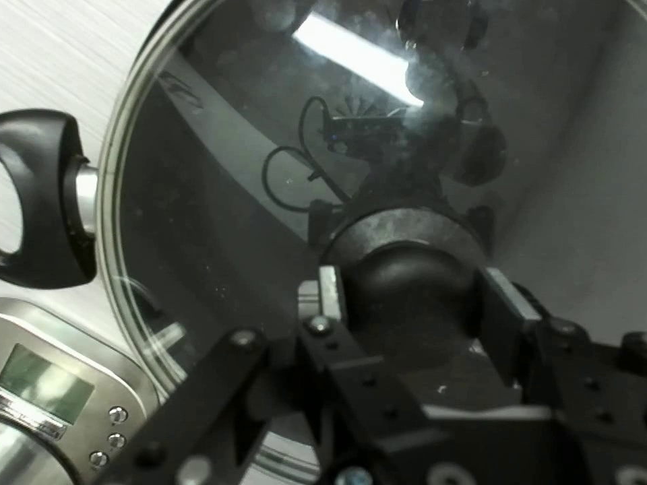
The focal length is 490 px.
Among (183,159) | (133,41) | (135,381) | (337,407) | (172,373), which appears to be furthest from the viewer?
(135,381)

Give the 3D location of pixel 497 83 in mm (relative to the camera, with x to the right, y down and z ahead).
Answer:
(63, -58, 182)

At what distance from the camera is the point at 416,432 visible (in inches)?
3.25

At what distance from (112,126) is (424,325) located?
141 mm

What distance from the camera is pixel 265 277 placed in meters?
0.215

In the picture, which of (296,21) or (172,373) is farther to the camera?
(172,373)

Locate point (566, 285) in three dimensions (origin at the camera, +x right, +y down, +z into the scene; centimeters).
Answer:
(10.1, 1.8, 20.7)

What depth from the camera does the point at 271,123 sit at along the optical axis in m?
0.192

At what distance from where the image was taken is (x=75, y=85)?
0.975 feet

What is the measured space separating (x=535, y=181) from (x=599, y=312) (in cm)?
6.5

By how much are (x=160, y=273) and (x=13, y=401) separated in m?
0.226

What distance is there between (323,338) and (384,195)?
0.301 feet

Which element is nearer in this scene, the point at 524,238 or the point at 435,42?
the point at 435,42

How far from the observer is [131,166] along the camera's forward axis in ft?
0.656

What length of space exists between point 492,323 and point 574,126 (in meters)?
0.087

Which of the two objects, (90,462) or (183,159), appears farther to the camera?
(90,462)

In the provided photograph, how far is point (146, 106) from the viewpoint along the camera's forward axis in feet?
0.628

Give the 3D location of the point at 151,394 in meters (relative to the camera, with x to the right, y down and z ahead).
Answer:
(-0.124, 0.110, 0.355)

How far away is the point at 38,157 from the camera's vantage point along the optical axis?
0.206 metres

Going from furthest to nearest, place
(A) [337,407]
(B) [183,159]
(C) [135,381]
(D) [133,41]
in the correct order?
1. (C) [135,381]
2. (D) [133,41]
3. (B) [183,159]
4. (A) [337,407]

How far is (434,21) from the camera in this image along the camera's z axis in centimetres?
17.5

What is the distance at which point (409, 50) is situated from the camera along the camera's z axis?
0.587 ft

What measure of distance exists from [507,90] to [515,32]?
2.0 cm
